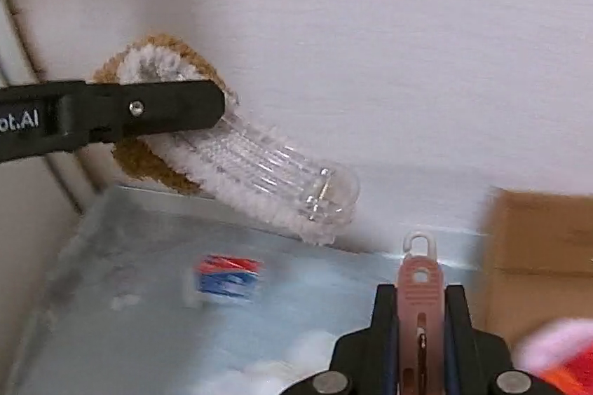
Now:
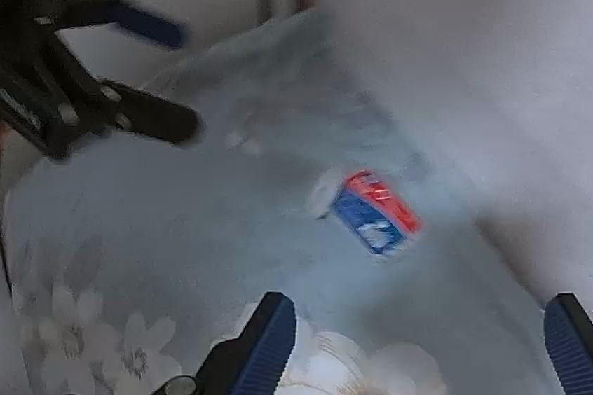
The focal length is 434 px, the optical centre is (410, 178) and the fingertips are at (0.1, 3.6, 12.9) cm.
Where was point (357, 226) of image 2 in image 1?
[223, 291]
